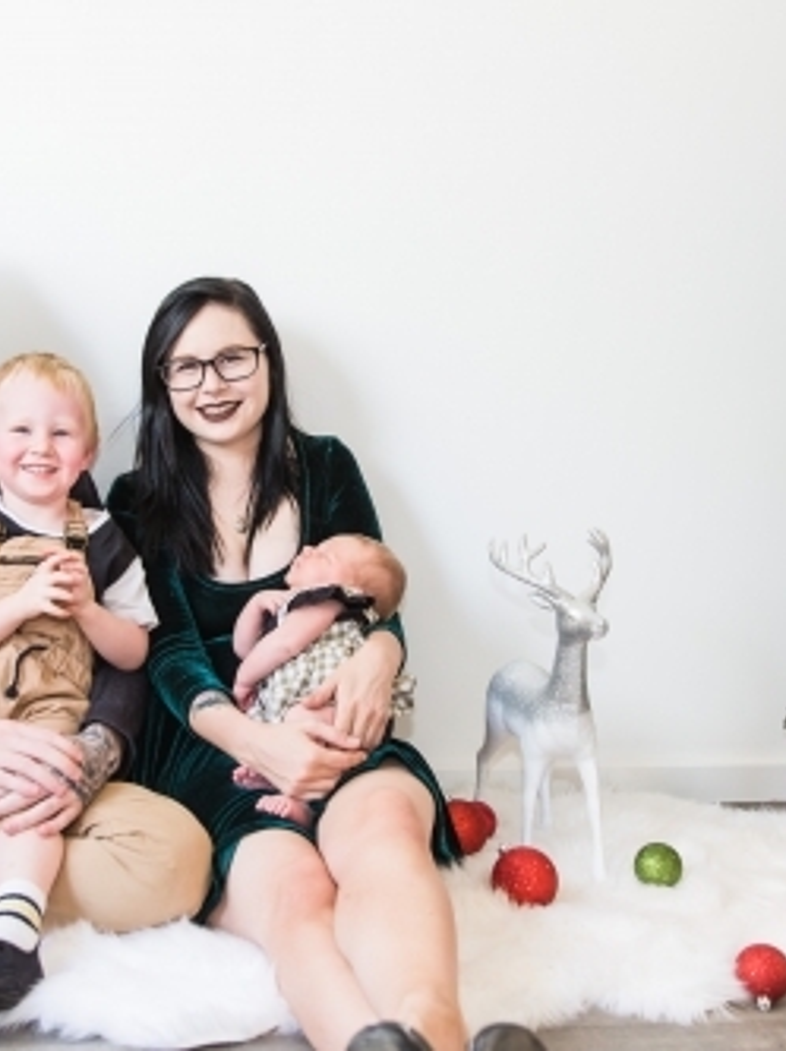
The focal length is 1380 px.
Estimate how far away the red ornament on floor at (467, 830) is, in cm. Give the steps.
Edge pixels: (453, 798), (473, 854)
True size ≈ 10.3 cm
Size in pixels = √((473 - 453)² + (854 - 798)²) = 59 px
Distance from the camera = focal length · true size / size in pixels = 1380 · 10.3 / 59 = 240.9 cm
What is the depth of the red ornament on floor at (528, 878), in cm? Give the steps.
Edge pixels: (491, 876), (558, 876)
True size ≈ 10.5 cm
Size in pixels = 558 - 491 = 67 px
Distance from the camera = focal length · true size / size in pixels = 1380 · 10.5 / 67 = 216.3 cm
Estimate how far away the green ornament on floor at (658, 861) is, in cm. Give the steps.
Edge pixels: (633, 864), (682, 864)
True size ≈ 8.1 cm
Size in pixels = 682 - 633 = 49 px
Distance from the camera = focal length · true size / size in pixels = 1380 · 8.1 / 49 = 228.1 cm
